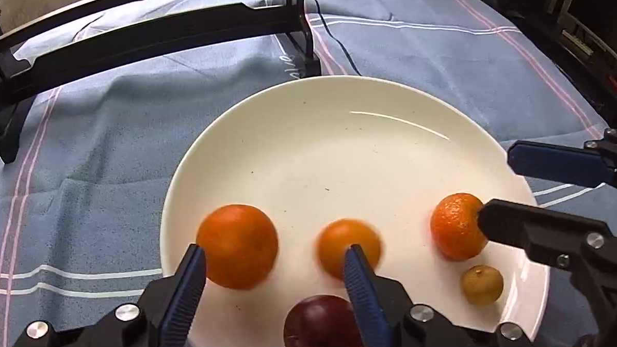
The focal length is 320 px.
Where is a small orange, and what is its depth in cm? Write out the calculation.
Location: (237, 238)
Endpoints: (237, 204), (237, 288)
Size in pixels = 288 - 204 = 84 px
Actual size ≈ 4.3 cm
Distance = focal length * actual size / size in pixels = 320 * 4.3 / 84 = 16.4 cm
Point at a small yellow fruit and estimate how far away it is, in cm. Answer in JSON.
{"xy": [483, 284], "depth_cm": 14.8}
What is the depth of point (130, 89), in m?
0.298
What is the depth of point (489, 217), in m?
0.097
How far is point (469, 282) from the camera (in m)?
0.156
